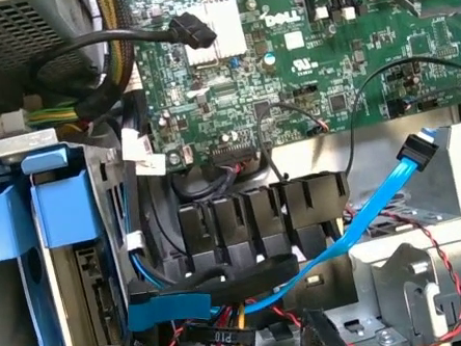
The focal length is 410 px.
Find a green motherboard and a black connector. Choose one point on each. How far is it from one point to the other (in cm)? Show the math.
Green motherboard: pixel (306, 52), depth: about 31.0 cm
Black connector: pixel (191, 31), depth: about 23.2 cm
Difference in the image plane: about 8.8 cm
Depth difference = 31.0 - 23.2 = 7.8 cm
Straight-line distance = sqrt(difference in the image plane^2 + depth difference^2) = sqrt(8.8^2 + 7.8^2) = 11.8 cm
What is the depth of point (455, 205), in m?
0.236
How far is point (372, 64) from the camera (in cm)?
31.3
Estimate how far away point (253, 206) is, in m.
0.233
